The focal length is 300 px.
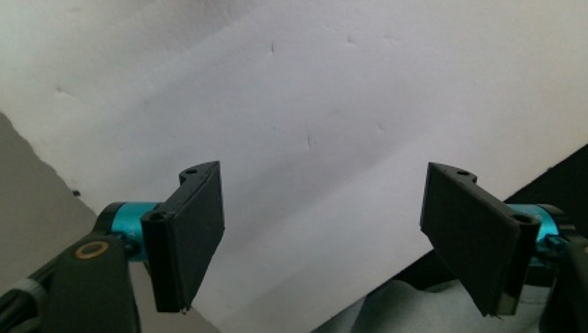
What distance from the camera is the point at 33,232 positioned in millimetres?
138

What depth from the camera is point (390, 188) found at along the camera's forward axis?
0.153m

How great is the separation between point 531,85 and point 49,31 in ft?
0.765

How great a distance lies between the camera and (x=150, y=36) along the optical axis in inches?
5.05

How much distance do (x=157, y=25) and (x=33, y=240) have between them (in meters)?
0.114

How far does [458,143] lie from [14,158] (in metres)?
0.210

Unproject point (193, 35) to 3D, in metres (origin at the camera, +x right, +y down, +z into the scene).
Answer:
(-0.044, -0.057, 0.131)

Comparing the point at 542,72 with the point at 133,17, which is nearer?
the point at 133,17

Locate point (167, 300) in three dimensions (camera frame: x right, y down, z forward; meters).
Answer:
(-0.030, 0.031, 0.070)

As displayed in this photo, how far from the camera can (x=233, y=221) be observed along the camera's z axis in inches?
5.68

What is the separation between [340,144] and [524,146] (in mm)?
107

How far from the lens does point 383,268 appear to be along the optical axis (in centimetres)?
15.9

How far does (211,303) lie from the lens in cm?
14.9

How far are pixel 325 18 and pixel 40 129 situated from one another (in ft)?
0.439

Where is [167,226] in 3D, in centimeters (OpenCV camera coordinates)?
(-2.8, 1.3, 6.7)

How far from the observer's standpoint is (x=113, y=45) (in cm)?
12.7

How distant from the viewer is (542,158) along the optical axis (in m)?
0.168

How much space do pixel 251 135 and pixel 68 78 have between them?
0.080 meters

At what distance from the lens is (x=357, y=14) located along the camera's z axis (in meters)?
0.140
